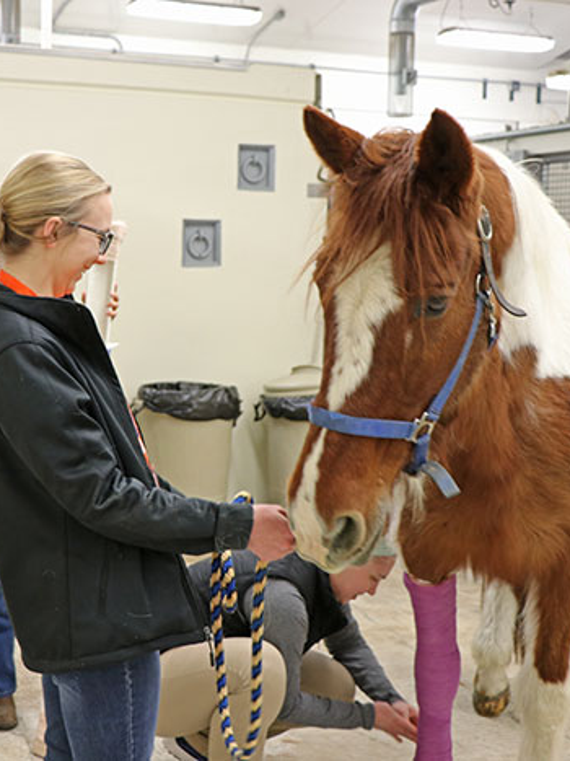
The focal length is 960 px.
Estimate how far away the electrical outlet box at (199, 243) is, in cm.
521.1
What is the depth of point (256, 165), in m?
5.262
